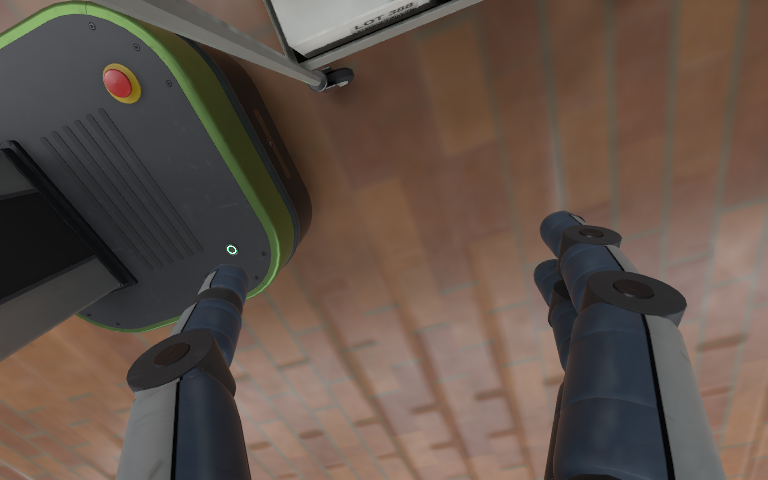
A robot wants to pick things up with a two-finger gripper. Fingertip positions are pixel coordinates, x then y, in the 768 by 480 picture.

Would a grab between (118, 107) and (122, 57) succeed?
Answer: Yes

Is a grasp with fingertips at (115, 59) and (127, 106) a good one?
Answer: Yes

